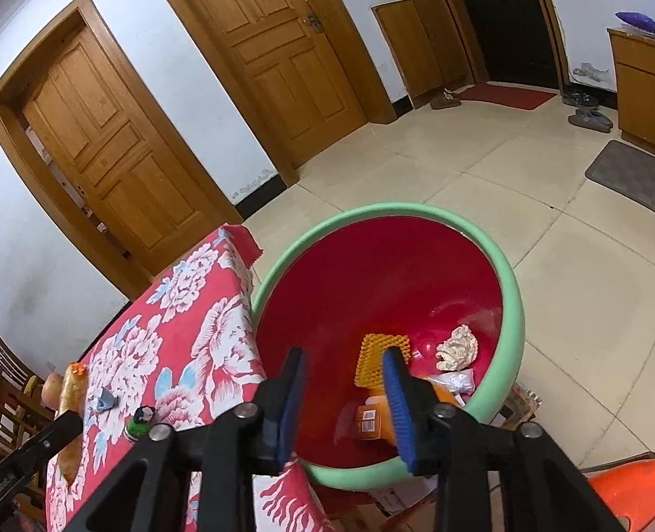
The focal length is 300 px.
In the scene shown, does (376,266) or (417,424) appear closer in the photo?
(417,424)

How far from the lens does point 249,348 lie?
0.23 meters

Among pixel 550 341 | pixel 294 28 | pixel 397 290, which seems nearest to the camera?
pixel 397 290

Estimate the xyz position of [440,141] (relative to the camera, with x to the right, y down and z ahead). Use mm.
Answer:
(623, -706, 1469)

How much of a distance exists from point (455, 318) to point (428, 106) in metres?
2.12

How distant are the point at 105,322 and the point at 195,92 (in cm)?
166.0

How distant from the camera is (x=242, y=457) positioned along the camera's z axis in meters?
0.06

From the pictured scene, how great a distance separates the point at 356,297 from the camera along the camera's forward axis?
0.35m

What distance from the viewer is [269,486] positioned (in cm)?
13.5

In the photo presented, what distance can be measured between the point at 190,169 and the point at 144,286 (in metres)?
0.93

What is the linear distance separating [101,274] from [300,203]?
55.52 inches

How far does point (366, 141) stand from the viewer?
190.6cm

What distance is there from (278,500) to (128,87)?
1906mm

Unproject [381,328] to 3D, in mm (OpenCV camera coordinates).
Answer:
(75, 86, 400)

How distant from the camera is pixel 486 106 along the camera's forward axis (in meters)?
1.57

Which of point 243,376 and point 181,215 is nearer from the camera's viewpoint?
point 243,376

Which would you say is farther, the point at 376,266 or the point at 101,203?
the point at 101,203

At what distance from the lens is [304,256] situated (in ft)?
1.01

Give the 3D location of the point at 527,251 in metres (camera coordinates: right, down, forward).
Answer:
(0.608, -0.051, 0.752)

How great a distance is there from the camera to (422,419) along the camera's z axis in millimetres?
72

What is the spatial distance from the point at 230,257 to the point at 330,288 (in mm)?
133

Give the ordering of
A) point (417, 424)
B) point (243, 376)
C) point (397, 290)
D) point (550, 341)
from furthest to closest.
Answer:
point (550, 341) → point (397, 290) → point (243, 376) → point (417, 424)

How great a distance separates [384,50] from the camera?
1686mm
